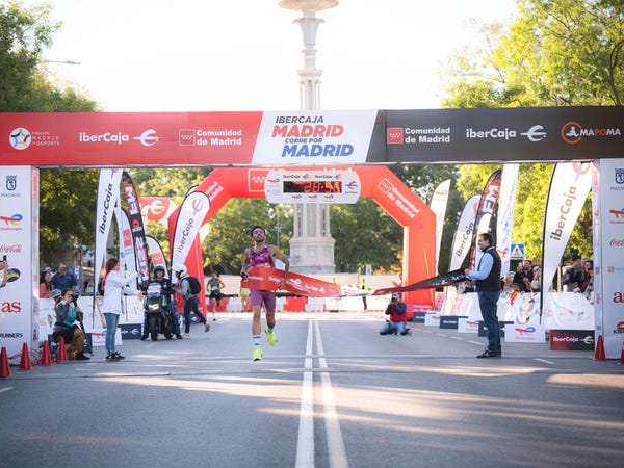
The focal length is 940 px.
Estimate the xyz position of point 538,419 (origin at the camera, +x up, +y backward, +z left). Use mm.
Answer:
(-1807, -9208, -2202)

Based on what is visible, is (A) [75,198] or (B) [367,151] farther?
(A) [75,198]

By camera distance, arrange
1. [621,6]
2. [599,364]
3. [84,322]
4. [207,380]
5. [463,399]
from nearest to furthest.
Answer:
[463,399] → [207,380] → [599,364] → [84,322] → [621,6]

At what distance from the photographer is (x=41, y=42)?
36.4m

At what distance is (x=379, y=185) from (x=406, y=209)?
156 centimetres

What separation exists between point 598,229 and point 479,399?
8065 mm

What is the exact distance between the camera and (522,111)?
18022 mm

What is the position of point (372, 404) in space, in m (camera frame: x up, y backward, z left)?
(-1.87, -10.39, -0.67)

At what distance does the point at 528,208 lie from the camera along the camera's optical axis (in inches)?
1643

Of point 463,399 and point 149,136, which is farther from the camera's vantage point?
point 149,136

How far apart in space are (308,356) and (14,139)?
6.96 meters

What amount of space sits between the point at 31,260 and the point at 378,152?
6880 millimetres

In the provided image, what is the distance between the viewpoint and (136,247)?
3197cm

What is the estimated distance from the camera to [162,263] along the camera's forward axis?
3716 cm

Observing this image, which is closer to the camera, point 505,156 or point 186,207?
point 505,156

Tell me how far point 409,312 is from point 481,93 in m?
13.9

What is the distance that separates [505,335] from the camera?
22.8 metres

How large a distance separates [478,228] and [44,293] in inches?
536

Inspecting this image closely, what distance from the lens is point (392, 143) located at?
18.1m

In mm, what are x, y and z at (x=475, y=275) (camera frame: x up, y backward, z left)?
(-739, -17017, -2948)

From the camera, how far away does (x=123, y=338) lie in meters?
26.9

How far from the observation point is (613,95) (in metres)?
34.3

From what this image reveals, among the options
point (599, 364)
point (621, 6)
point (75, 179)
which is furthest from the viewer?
point (75, 179)
